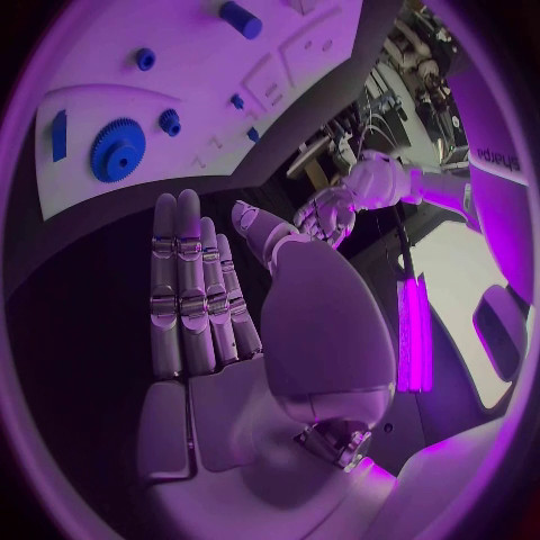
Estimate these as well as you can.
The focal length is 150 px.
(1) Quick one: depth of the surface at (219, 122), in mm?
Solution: 189 millimetres
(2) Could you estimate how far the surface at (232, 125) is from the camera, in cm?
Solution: 21.6 centimetres
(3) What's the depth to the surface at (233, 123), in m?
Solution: 0.213 metres
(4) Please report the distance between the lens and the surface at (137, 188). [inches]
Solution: 6.8 inches
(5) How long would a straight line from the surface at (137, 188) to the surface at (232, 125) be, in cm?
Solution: 17.9 centimetres
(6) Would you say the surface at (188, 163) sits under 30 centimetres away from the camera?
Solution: yes
